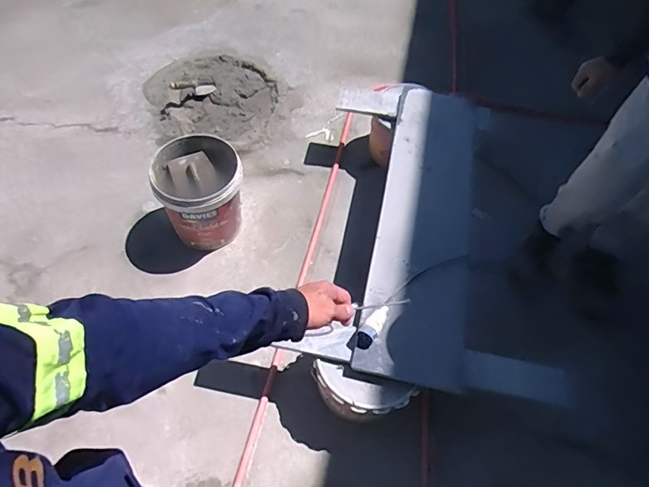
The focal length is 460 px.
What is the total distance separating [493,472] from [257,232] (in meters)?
1.041

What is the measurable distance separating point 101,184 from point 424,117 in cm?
125.8

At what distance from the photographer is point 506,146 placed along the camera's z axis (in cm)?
180.3

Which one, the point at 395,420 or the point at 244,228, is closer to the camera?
the point at 395,420

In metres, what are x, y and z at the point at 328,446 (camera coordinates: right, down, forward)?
(0.010, 0.585, 1.339)

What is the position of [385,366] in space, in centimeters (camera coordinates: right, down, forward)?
(15.9, 32.4, 123.0)

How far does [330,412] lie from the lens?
1.368 m

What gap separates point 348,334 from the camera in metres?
1.272

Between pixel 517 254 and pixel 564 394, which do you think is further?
pixel 517 254

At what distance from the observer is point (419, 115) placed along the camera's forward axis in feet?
5.768

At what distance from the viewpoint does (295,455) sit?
1322 millimetres

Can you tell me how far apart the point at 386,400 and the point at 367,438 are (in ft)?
0.655

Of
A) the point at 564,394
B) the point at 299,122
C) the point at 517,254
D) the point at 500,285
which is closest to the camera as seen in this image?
the point at 564,394

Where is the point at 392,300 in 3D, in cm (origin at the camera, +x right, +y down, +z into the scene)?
(19.2, 16.1, 133.2)

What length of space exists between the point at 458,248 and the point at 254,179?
0.862 metres

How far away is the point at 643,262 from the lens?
142.8 centimetres

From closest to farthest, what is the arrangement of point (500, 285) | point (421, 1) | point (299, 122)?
point (500, 285) < point (299, 122) < point (421, 1)

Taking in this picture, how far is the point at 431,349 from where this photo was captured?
125.3cm

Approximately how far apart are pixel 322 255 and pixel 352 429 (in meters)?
0.603

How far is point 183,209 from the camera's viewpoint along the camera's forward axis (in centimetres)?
145.7

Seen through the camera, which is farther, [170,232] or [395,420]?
[170,232]

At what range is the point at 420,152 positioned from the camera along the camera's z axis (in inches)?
65.67
